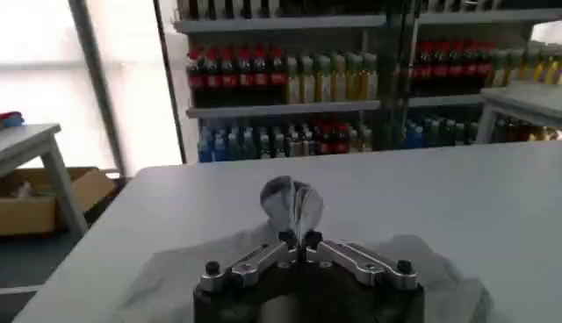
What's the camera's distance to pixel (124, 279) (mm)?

~321mm

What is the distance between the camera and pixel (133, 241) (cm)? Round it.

~38cm

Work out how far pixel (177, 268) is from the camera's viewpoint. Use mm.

~327mm

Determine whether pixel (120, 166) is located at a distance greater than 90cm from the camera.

yes

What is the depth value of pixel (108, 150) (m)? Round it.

~2.01m

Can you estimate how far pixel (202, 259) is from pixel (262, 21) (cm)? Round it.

~111cm

